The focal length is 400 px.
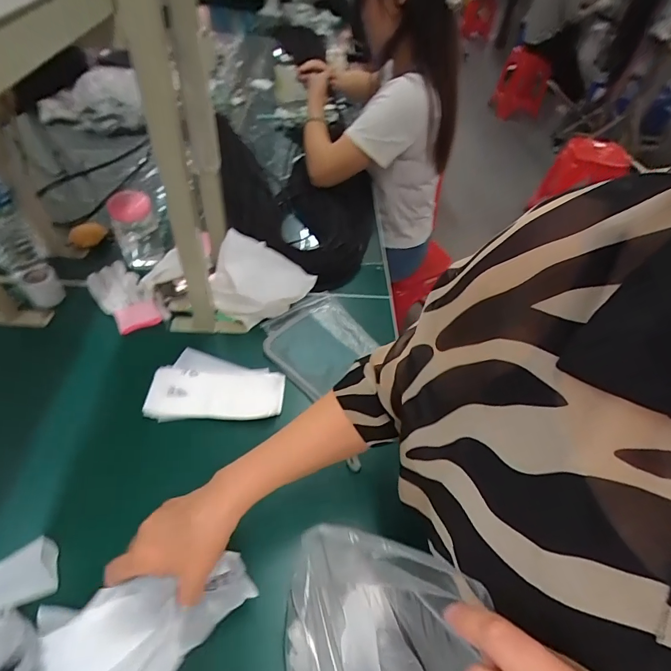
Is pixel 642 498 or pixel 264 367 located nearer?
pixel 642 498

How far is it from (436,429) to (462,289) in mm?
111

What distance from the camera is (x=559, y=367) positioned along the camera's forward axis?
8.17 inches

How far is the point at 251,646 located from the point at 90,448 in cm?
38.3

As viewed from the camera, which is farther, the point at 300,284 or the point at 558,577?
the point at 300,284

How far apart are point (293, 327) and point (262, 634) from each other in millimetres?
430

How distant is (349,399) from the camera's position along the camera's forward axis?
1.348 ft

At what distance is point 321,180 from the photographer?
1.010 metres

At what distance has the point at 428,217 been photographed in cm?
120.3

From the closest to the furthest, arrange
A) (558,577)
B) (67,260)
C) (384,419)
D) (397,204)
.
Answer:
(558,577) → (384,419) → (67,260) → (397,204)

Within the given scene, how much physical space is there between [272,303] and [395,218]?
1.936 feet

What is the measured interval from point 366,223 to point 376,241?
69 millimetres

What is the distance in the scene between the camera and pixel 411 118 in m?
0.953

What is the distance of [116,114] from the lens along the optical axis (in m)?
1.250

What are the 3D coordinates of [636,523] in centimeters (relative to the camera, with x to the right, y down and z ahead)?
(13.3, 8.3, 17.9)

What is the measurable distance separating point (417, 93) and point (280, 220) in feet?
1.390

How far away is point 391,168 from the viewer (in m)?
1.035

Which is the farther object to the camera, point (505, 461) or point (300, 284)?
point (300, 284)

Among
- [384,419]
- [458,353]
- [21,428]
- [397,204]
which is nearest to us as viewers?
[458,353]

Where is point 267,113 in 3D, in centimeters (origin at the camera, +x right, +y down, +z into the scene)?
(-25.0, -81.5, 148.4)

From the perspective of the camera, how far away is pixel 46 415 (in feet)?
2.021

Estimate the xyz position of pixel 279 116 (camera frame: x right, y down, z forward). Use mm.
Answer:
(-198, -774, 1430)

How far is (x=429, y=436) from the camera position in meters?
0.322
